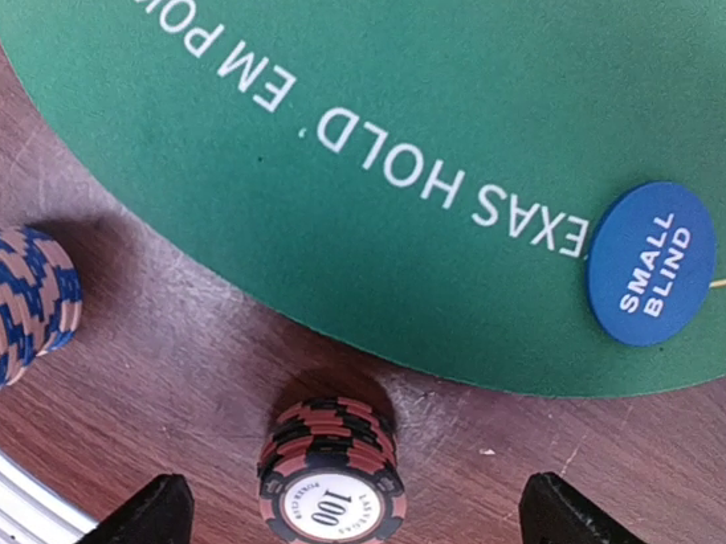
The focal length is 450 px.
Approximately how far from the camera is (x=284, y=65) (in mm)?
101

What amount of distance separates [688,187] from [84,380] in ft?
0.652

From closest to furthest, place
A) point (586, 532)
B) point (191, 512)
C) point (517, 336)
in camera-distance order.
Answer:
1. point (586, 532)
2. point (191, 512)
3. point (517, 336)

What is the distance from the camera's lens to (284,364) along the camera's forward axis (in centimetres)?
12.3

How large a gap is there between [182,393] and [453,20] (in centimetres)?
12.9

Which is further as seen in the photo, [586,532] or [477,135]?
[477,135]

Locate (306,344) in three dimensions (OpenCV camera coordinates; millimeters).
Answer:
(-15, 20, 122)

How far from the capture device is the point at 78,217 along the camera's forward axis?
0.112 metres

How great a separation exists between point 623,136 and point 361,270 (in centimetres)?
8.1

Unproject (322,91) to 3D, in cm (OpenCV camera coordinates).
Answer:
(-1.0, -4.4, 10.3)

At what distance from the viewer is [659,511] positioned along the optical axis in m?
0.144

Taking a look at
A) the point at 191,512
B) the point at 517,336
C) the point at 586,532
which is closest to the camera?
the point at 586,532

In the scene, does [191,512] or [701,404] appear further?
[701,404]

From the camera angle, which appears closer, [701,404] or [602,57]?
[602,57]

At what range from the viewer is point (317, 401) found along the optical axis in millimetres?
123

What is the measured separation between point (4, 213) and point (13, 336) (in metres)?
0.053

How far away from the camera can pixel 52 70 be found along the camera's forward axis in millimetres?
98

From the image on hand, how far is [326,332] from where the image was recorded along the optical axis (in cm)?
11.8

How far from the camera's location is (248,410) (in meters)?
0.127

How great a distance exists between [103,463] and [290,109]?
0.136 m

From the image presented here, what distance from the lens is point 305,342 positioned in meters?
0.121

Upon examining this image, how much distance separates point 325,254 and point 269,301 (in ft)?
0.063

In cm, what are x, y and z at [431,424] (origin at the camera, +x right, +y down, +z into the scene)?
(2.1, 4.5, 12.8)
